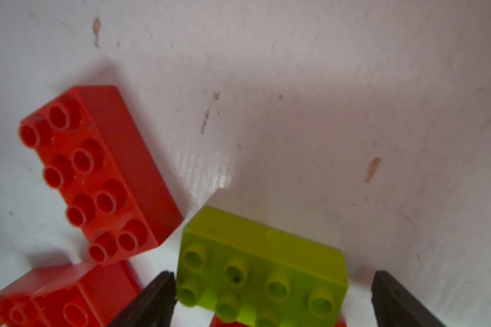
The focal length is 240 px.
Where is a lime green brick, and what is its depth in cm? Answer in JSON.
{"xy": [255, 273], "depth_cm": 8.8}
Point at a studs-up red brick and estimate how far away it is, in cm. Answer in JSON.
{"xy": [83, 135], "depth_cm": 8.8}
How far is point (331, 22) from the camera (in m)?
0.082
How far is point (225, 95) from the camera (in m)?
0.094
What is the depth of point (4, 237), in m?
0.136
